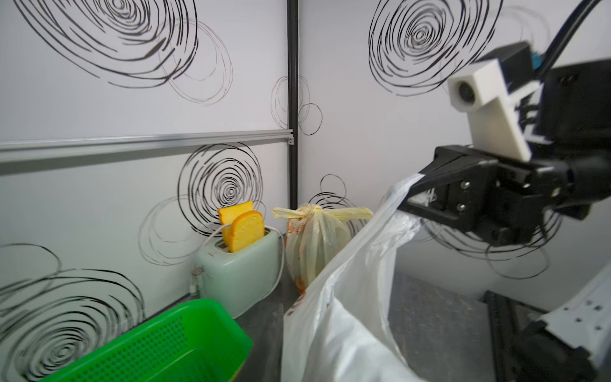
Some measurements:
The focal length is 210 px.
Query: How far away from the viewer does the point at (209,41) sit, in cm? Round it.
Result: ~59 cm
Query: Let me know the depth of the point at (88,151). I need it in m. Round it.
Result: ~0.41 m
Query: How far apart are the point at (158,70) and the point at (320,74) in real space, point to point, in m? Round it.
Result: ~0.53 m
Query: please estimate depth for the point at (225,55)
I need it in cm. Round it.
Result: ~64 cm
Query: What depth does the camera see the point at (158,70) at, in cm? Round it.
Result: ~51 cm
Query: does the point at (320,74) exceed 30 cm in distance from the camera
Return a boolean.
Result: true
